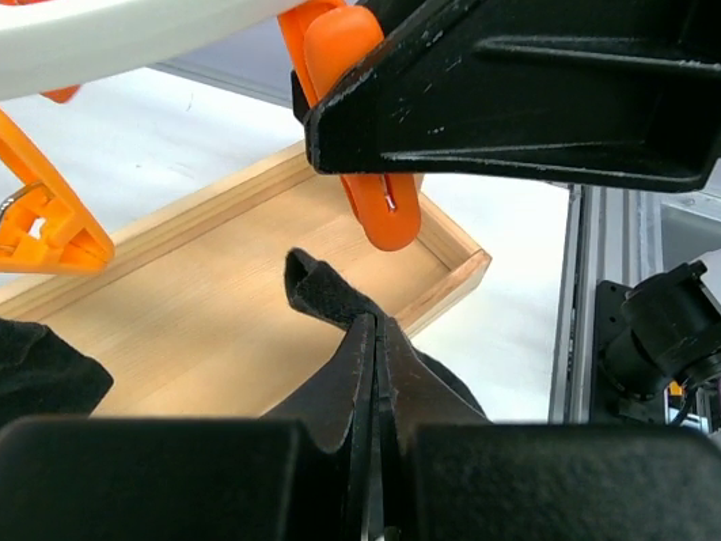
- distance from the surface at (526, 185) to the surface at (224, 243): 15 inches
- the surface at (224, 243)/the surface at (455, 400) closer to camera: the surface at (455, 400)
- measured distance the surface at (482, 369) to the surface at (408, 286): 4 inches
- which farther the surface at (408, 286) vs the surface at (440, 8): the surface at (408, 286)
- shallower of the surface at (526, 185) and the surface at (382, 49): the surface at (382, 49)
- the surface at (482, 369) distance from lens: 20 inches
